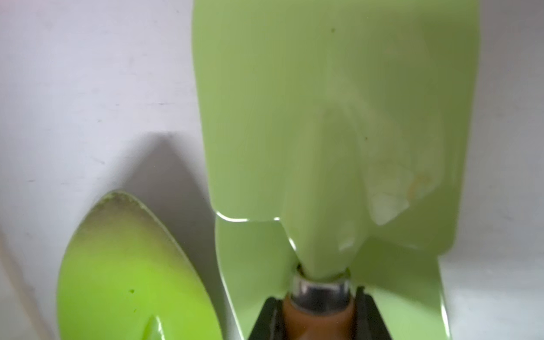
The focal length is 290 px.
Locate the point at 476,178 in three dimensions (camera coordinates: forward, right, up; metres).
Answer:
(0.089, 0.068, -0.003)

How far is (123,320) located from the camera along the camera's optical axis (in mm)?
128

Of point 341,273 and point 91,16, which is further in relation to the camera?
point 91,16

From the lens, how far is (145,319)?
4.99 inches

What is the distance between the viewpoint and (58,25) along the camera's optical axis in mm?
109

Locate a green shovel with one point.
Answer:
(336, 67)

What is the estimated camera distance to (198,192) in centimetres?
11.4

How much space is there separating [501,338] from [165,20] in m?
0.159

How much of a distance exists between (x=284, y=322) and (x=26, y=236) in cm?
11.9

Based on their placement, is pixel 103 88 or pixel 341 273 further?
pixel 103 88

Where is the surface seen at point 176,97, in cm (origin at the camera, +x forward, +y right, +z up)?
(10.5, -3.2, 2.4)

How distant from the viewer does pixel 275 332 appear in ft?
0.266

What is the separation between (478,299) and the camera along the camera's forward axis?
10.0 cm

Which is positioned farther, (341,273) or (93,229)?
(93,229)

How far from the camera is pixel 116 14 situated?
0.336 ft

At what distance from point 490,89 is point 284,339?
0.091 metres

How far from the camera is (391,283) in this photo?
102mm

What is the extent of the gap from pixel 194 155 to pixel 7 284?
107 millimetres
